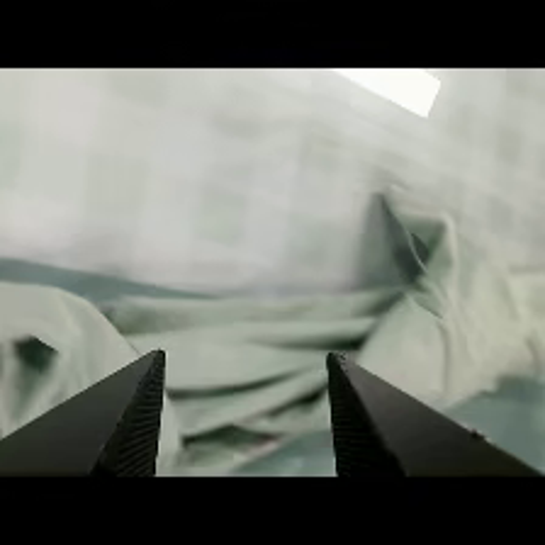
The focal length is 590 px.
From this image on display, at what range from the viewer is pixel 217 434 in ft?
1.296

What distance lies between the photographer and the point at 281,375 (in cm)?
42.8

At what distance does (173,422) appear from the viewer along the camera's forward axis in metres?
0.380

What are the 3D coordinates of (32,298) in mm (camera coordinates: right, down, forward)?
(-128, 9, 339)

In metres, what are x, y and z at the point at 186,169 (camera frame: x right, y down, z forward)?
(-0.045, -0.076, 0.394)

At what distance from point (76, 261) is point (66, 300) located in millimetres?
24

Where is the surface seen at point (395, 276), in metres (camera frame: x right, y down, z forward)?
(0.121, -0.005, 0.501)

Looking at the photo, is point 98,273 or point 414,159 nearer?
point 98,273

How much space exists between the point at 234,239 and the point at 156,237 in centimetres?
5.9

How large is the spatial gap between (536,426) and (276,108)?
1.416 feet

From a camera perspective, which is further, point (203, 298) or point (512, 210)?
point (512, 210)

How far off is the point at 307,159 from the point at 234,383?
18.0 centimetres

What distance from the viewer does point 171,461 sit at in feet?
1.230

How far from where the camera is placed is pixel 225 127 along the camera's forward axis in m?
0.411

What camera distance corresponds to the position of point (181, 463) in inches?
14.91

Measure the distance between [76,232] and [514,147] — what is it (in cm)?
46.1

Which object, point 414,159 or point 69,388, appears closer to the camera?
point 69,388

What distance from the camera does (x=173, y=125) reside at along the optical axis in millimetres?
390

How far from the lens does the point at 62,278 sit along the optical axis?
0.348 metres

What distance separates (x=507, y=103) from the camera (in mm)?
594

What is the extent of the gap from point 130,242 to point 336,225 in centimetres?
17.4
